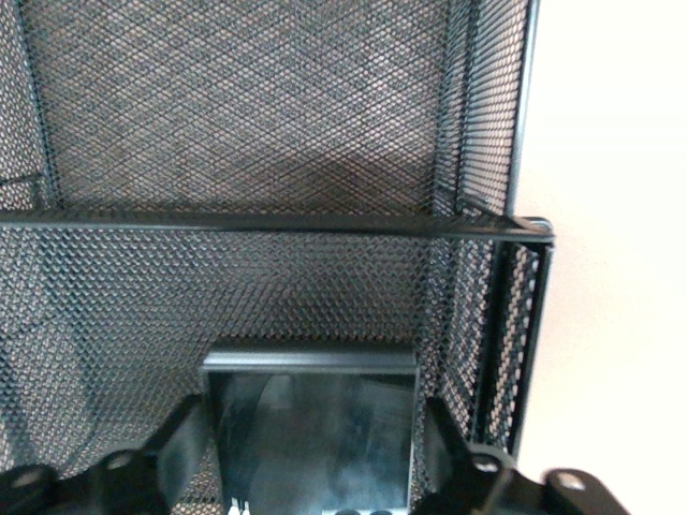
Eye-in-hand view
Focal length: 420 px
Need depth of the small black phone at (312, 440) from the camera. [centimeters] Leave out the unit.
14.8
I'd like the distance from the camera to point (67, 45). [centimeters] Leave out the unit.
23.6
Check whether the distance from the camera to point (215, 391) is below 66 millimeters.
no
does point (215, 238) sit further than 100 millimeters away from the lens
yes
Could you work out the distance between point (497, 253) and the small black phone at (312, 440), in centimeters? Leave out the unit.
9.3
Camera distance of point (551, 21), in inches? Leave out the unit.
9.4
